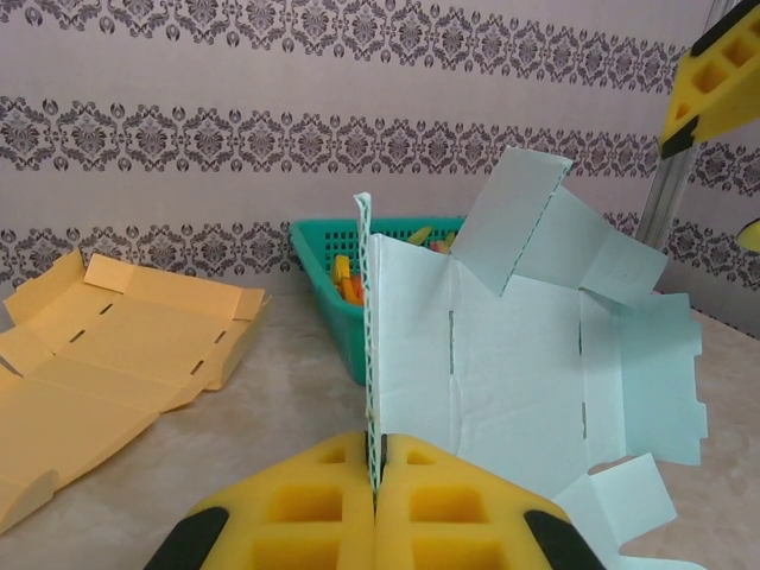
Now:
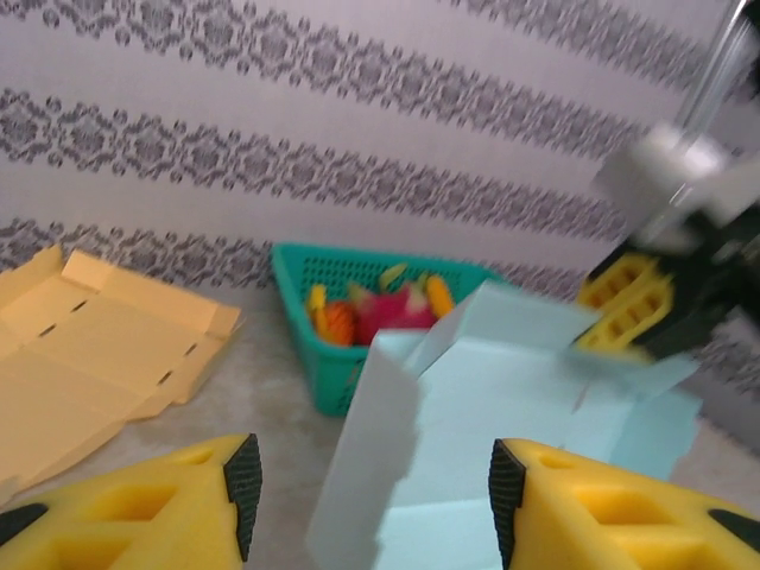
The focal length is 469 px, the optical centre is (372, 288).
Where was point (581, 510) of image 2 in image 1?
on the gripper
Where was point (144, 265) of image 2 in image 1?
[164, 261]
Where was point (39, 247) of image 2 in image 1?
[59, 254]
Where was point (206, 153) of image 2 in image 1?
[208, 137]
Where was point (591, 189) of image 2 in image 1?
[618, 123]
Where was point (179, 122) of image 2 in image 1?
[178, 108]
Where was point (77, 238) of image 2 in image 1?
[95, 241]
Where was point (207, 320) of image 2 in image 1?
[233, 306]
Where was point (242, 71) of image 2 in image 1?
[233, 45]
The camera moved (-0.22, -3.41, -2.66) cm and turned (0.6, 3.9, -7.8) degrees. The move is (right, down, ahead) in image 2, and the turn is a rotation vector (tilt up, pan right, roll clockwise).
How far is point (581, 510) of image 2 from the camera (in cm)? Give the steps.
Match in image 1: it moves with the camera, so can't triangulate
Depth by eye ≈ 6.3 cm
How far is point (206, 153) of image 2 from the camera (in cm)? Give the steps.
Match in image 1: (208, 137)
Lens distortion: small
Corrected for the turn = (208, 137) rotated by (-0.6, -3.9, 7.8) degrees = (194, 115)
Parallax in y = 115 - 153 = -38 px
Pixels from centre = 115 - 288 = -173 px
Depth = (focal length * move down - pixels from centre * move ahead) / parallax = (469 * (-3.41) - (-173) * (-2.66)) / (-38) = (-1599.29 - 460.18) / (-38) = -2059.47 / (-38) = 54.2 cm
